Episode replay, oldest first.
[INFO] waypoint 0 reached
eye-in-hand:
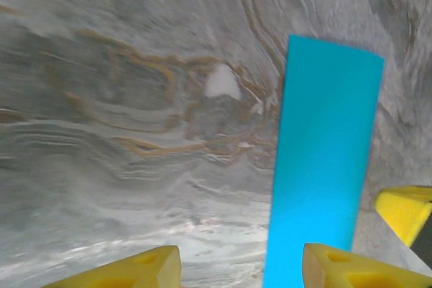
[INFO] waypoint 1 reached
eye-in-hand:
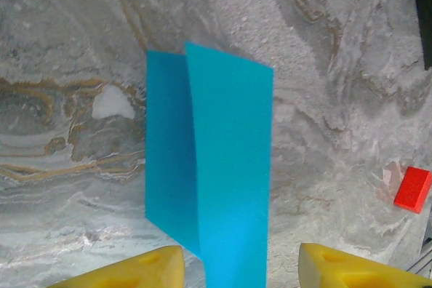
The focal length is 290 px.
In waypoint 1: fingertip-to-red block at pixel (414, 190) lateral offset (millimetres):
right: 254
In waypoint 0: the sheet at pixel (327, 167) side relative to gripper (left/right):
right
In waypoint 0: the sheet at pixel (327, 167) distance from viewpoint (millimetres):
213
